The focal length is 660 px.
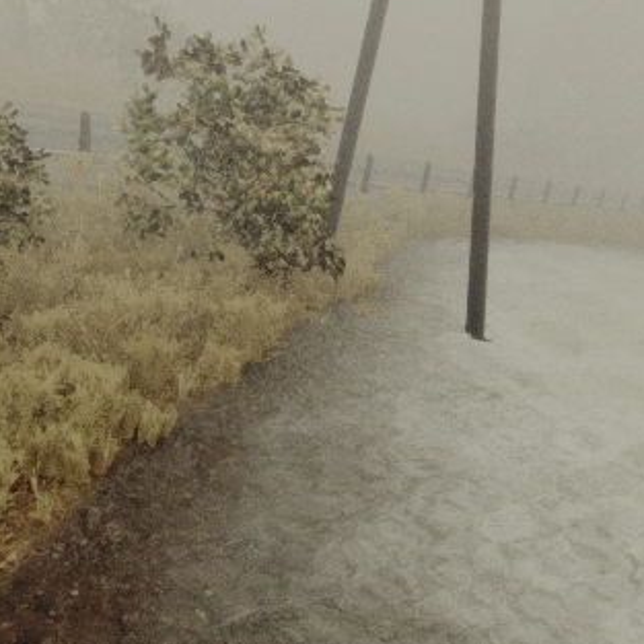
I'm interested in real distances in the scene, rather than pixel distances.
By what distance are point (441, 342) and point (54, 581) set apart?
6153 mm

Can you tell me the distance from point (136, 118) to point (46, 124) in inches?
352

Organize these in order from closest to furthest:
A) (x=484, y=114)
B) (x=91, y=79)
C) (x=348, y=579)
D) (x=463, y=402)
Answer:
(x=348, y=579) → (x=463, y=402) → (x=484, y=114) → (x=91, y=79)

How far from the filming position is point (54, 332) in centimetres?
623

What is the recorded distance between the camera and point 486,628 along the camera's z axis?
4.10m

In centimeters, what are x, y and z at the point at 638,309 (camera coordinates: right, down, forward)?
(703, -27, 1372)

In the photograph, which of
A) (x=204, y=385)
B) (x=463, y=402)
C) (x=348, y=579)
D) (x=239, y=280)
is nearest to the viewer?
(x=348, y=579)

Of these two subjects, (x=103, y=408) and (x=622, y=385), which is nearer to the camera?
(x=103, y=408)

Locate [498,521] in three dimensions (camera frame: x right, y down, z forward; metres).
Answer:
(1.49, 1.68, 5.27)

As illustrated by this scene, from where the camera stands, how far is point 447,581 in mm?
4472

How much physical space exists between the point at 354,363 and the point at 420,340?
1.55m

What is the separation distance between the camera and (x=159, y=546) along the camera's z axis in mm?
4344

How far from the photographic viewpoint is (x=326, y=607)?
4058 mm

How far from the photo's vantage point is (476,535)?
503 cm

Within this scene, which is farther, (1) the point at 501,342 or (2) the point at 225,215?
(1) the point at 501,342

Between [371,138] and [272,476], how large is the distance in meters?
32.4

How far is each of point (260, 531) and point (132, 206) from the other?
5121 millimetres

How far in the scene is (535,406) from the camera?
767 cm

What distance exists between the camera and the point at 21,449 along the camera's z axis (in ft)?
15.3

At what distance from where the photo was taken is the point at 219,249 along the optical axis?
8.02 metres

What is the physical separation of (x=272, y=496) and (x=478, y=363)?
14.5 feet

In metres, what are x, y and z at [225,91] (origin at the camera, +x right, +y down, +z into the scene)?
(-1.08, -2.73, 8.34)
